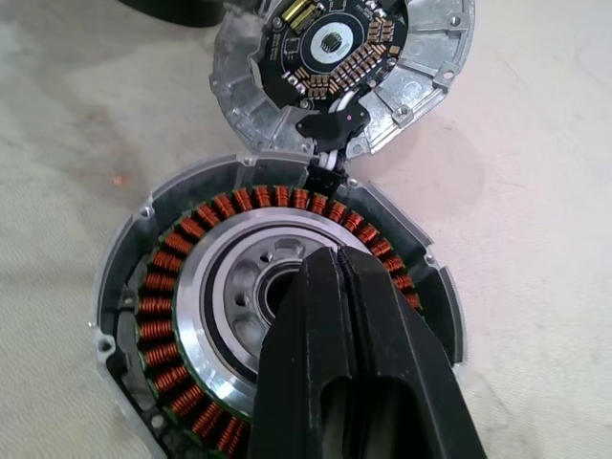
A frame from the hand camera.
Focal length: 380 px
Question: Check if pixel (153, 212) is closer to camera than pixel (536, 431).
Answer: Yes

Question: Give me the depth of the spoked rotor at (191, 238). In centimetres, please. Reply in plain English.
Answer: Around 10.3 cm.

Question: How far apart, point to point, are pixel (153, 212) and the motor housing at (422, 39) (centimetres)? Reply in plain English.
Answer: About 9.5 cm, straight-line.

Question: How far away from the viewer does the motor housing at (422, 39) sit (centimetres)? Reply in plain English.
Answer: 11.6 cm.

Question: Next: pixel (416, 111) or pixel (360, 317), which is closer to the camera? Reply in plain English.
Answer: The nearer one is pixel (360, 317).

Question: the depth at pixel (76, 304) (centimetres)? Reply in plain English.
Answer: It's roughly 10.6 cm from the lens.

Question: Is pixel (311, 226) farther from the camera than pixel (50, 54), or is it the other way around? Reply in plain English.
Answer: That would be pixel (50, 54).

